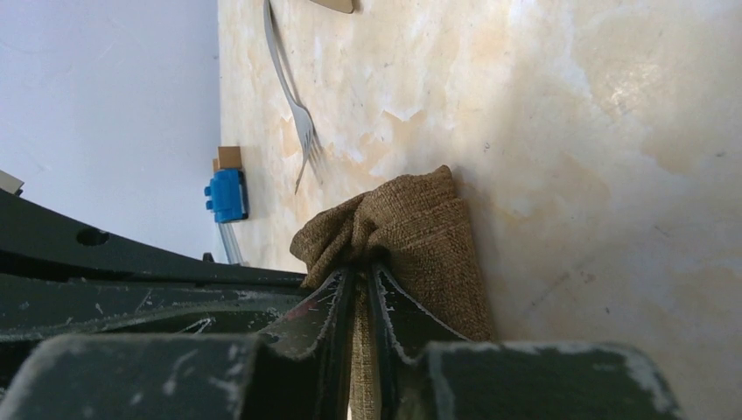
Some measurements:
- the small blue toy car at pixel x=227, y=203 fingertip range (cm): 30.9
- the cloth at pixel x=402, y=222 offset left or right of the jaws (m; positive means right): 0.013
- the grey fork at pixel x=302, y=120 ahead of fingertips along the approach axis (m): 0.114
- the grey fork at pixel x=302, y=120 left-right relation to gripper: left
